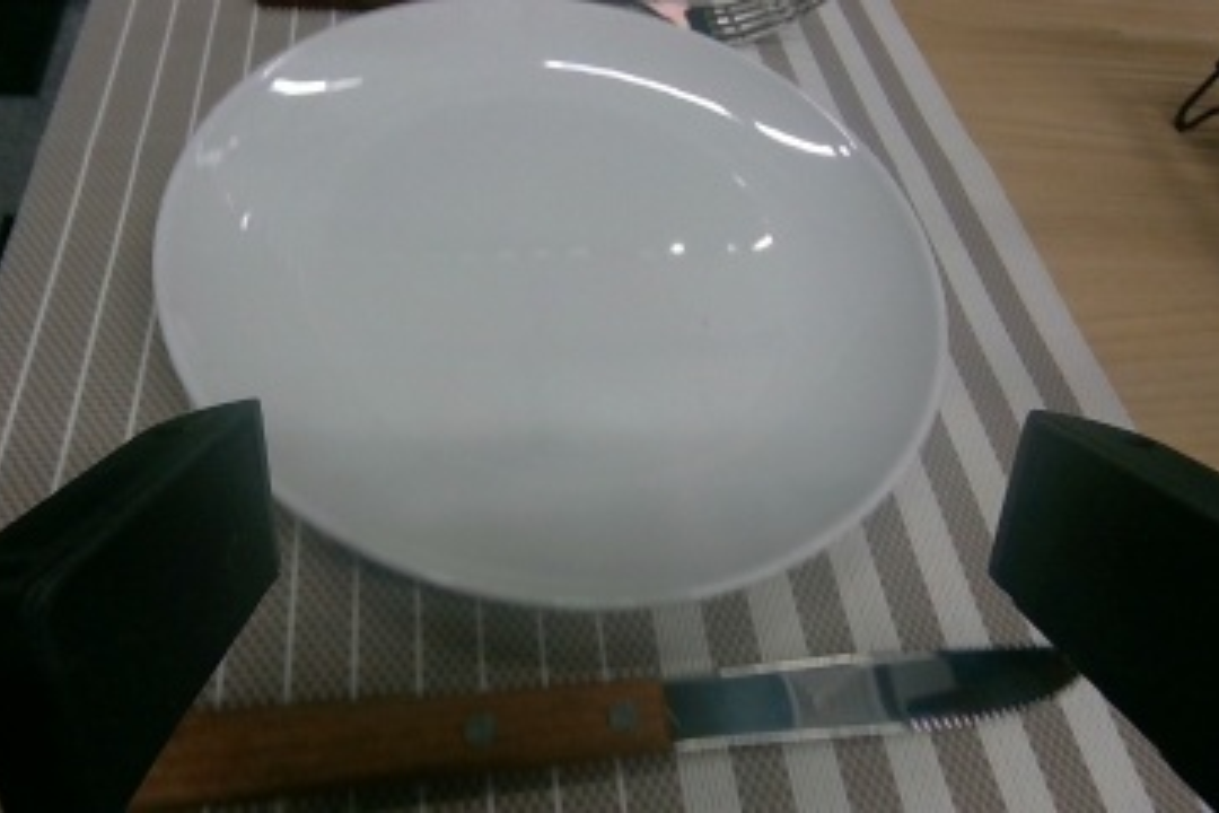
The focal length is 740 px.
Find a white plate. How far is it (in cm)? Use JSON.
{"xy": [546, 265], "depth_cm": 20.5}
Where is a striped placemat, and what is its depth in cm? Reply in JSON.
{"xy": [353, 635], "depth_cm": 15.1}
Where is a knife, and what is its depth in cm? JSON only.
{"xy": [245, 753], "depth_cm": 12.7}
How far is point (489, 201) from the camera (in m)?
0.21
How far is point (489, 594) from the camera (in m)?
0.14
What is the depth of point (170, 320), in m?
0.16
